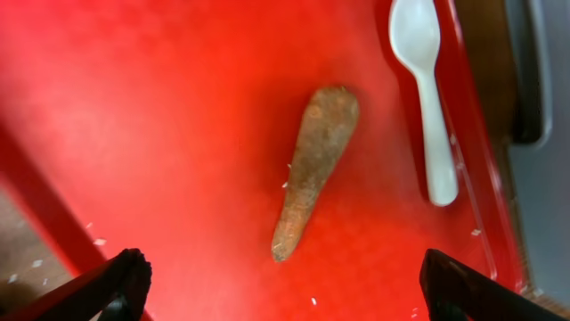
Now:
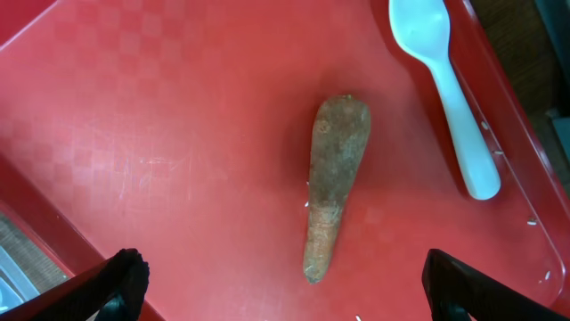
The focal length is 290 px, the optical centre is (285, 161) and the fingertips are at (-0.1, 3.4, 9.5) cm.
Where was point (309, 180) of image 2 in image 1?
[291, 163]
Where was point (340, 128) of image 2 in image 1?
[331, 116]
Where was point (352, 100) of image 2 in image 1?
[345, 92]
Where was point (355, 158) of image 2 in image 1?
[339, 147]
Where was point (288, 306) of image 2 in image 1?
[249, 282]
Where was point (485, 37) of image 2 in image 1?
[467, 60]
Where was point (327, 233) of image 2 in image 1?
[301, 214]
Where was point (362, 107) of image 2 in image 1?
[353, 100]
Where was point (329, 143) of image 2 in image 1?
[319, 128]
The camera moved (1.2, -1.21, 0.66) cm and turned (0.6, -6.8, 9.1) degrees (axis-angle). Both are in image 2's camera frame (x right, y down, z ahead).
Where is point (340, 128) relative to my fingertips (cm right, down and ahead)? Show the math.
In image 1: (331, 116)
Lens distortion: small
Corrected for the turn = (331, 116) rotated by (-0.6, 6.8, -9.1) degrees = (359, 108)
Parallax in y = 108 - 128 = -20 px
Pixels from centre = 108 - 161 = -53 px
Depth = (focal length × move down - pixels from centre × move ahead) / parallax = (290 × (-1.21) - (-53) × 0.66) / (-20) = (-350.9 - (-34.98)) / (-20) = -315.92 / (-20) = 15.8 cm
Right of the camera = (x - centre x) × depth / focal length = (340 - 285) × 15.8 / 290 = 3.0 cm
Down from the camera = (y - centre y) × depth / focal length = (128 - 161) × 15.8 / 290 = -1.8 cm
Offset = (right, down, depth) - fingertips = (3.0, -1.8, 15.8) - (-0.1, 3.4, 9.5) = (3.1, -5.2, 6.3) cm
Between the fingers? no
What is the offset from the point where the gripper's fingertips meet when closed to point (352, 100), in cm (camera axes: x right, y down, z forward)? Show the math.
In image 1: (345, 92)
Lens distortion: small
Corrected for the turn = (345, 92) rotated by (-0.6, 6.8, -9.1) degrees = (370, 82)
Parallax in x = 370 - 352 = 18 px
Pixels from centre = 370 - 285 = 85 px
Depth = (focal length × move right - pixels from centre × move ahead) / parallax = (290 × 1.2 - 85 × 0.66) / 18 = (348 - 56.1) / 18 = 291.9 / 18 = 16.2 cm
Right of the camera = (x - centre x) × depth / focal length = (352 - 285) × 16.2 / 290 = 3.7 cm
Down from the camera = (y - centre y) × depth / focal length = (100 - 161) × 16.2 / 290 = -3.4 cm
Offset = (right, down, depth) - fingertips = (3.7, -3.4, 16.2) - (-0.1, 3.4, 9.5) = (3.8, -6.8, 6.7) cm
Between the fingers? no
